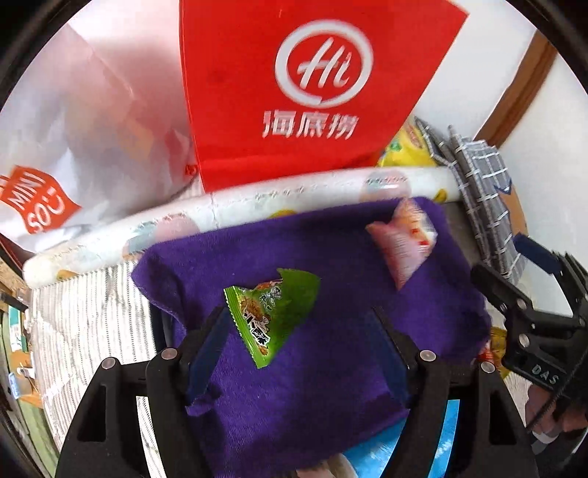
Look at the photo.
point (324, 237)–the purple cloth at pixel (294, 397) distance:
15.7 centimetres
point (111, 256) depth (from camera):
15.9 centimetres
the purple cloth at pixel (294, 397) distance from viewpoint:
16.5 centimetres
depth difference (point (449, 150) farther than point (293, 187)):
9.2 centimetres
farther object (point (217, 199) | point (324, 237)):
point (324, 237)
